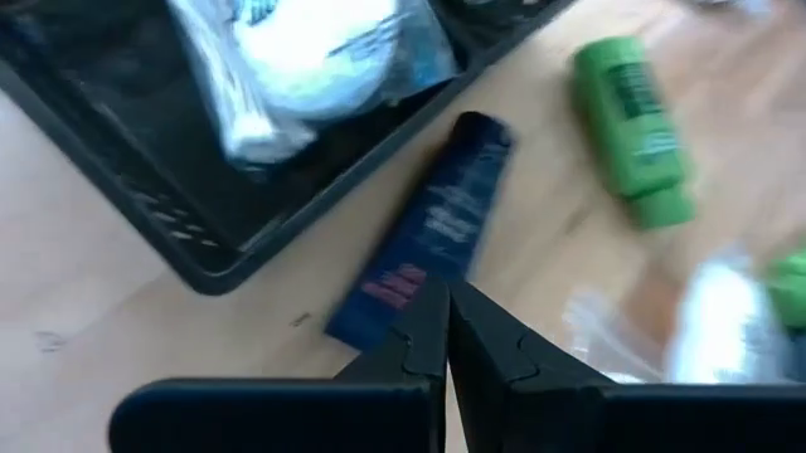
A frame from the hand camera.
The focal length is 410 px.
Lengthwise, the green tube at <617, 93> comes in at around 10.0 cm.
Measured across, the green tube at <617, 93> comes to 4.0 cm.
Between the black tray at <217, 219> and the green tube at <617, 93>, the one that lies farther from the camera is the green tube.
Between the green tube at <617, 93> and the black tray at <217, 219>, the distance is 19.7 cm.
